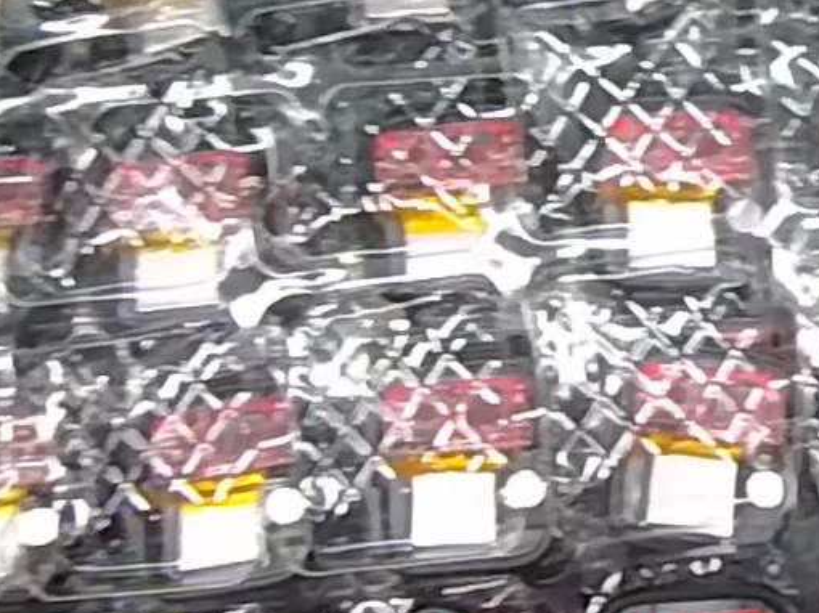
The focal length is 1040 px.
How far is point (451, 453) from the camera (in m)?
0.197
